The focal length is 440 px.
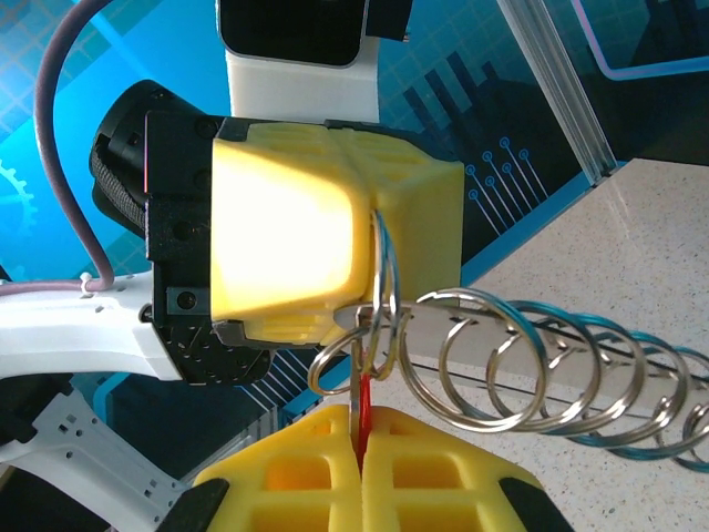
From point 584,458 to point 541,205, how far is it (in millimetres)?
495

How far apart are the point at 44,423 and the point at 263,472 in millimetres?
396

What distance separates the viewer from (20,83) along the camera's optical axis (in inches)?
22.62

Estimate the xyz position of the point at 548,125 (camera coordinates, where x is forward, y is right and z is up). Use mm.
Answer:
(737, 330, 247)

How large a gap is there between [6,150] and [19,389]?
1.397 ft

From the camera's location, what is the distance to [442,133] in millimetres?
710

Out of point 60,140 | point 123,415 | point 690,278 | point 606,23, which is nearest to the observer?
point 690,278

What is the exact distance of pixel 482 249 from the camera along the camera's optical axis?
0.789m

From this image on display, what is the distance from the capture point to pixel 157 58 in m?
0.597

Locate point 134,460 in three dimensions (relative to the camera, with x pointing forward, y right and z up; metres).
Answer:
(0.428, -0.221, -0.190)

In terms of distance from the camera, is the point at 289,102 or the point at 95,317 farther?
the point at 95,317

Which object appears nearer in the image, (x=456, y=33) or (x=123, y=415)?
(x=456, y=33)

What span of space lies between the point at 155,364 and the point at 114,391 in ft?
1.937

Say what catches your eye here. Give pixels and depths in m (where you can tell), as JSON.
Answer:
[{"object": "keyring", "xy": [382, 316]}, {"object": "key", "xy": [363, 405], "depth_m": 0.084}]

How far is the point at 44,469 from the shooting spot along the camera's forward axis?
1.220 feet

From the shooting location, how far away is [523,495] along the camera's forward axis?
2.30 inches

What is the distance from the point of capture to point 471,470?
0.065m

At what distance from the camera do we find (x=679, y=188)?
58.0cm
